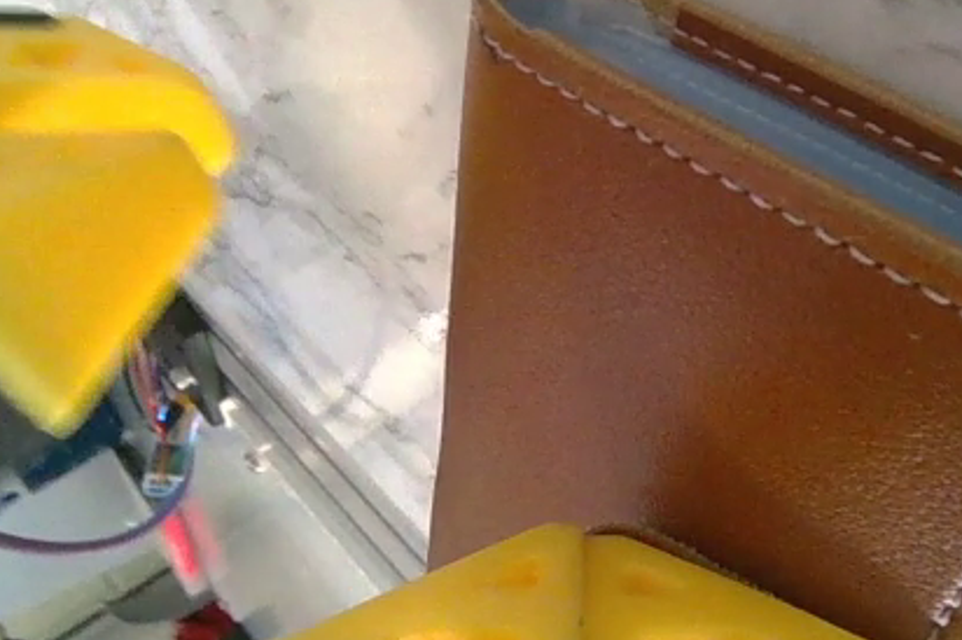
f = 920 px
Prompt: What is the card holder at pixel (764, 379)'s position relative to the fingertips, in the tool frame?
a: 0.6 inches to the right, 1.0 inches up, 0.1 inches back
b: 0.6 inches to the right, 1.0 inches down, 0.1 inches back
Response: a: 0.6 inches to the right, 1.0 inches up, 0.1 inches back

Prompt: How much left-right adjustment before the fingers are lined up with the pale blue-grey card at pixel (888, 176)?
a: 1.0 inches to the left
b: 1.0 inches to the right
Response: b: 1.0 inches to the right

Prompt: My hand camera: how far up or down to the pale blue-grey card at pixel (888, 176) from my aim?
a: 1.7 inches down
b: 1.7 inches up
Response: b: 1.7 inches up

